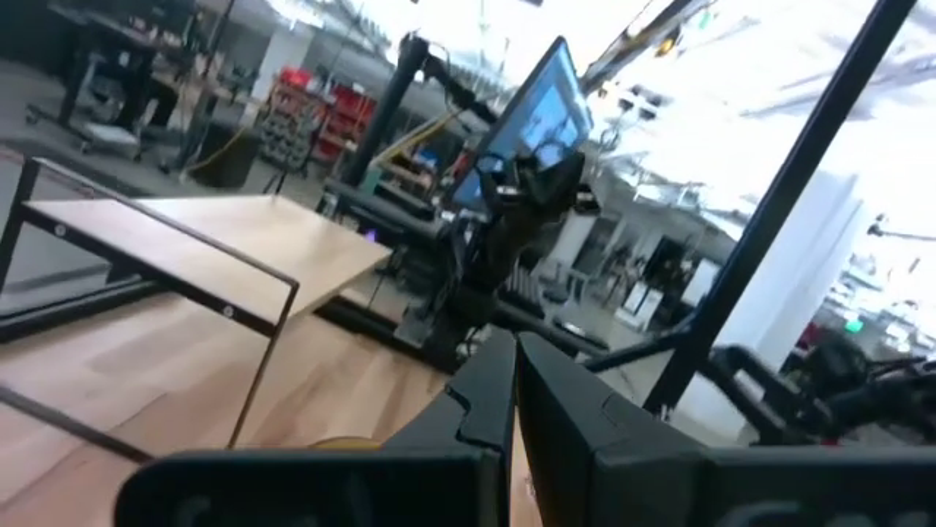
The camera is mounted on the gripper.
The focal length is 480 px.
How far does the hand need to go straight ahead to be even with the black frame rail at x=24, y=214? 231 millimetres
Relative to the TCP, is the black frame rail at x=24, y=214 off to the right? No
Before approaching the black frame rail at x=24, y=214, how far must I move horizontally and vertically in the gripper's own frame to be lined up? Left by 332 millimetres, down by 23 millimetres
